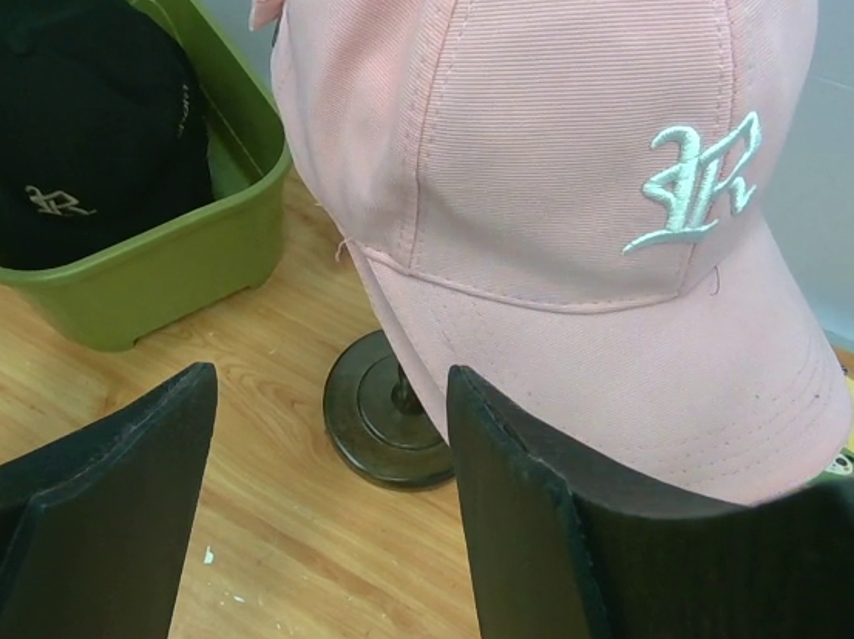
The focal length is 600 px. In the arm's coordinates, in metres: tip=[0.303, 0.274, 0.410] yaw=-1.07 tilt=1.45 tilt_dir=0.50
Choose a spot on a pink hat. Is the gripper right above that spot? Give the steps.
Pink hat: pixel (536, 124)
Where the gripper would land: (331, 596)
Gap right in the image ≈ 0.053 m
Gap up in the image ≈ 0.060 m
Image right, in the arm's axes = (cos(yaw), sin(yaw)) = (cos(-1.07), sin(-1.07)) = (0.480, -0.877)
Image up, in the arm's axes = (-sin(yaw), cos(yaw)) = (0.877, 0.480)
Move = gap right × image right + gap up × image up = 0.053 × (0.480, -0.877) + 0.060 × (0.877, 0.480) = (0.078, -0.018) m
Goal = tip + move = (0.303, 0.274) + (0.078, -0.018) = (0.381, 0.256) m
Length of the move = √(0.078² + (-0.018)²) = 0.080 m
Lined up (within 0.02 m)? 0.080 ≥ 0.02, so no
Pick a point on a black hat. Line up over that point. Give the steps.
Black hat: pixel (76, 98)
Where the gripper would land: (331, 596)
Gap right in the image ≈ -0.198 m
Gap up in the image ≈ 0.307 m
Image right, in the arm's axes = (cos(yaw), sin(yaw)) = (cos(-1.07), sin(-1.07)) = (0.480, -0.877)
Image up, in the arm's axes = (-sin(yaw), cos(yaw)) = (0.877, 0.480)
Move = gap right × image right + gap up × image up = -0.198 × (0.480, -0.877) + 0.307 × (0.877, 0.480) = (0.174, 0.321) m
Goal = tip + move = (0.303, 0.274) + (0.174, 0.321) = (0.477, 0.595) m
Length of the move = √(0.174² + 0.321²) = 0.365 m
Lined up before the move (within 0.02 m)? 0.365 ≥ 0.02, so no
